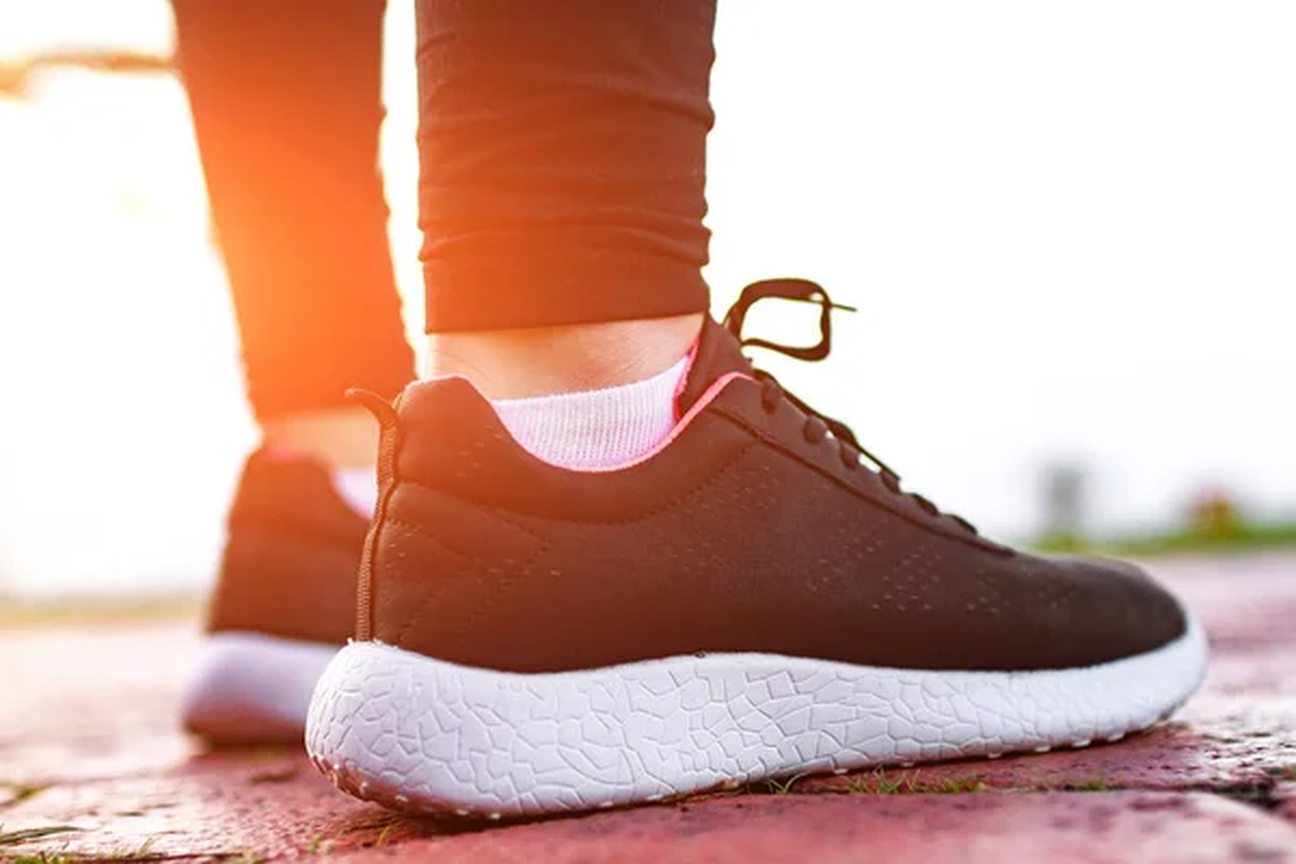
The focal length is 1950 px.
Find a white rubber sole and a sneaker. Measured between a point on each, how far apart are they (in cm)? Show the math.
White rubber sole: pixel (696, 720), depth ≈ 59.3 cm
Sneaker: pixel (709, 612), depth ≈ 60.1 cm
Difference in the image plane ≈ 3.2 cm
Depth difference = 60.1 − 59.3 = 0.8 cm
Distance = √(difference in the image plane² + depth difference²) = √(3.2² + 0.8²) = 3.3 cm
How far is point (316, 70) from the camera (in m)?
0.808
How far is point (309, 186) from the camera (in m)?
0.828
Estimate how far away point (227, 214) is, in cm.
82.5
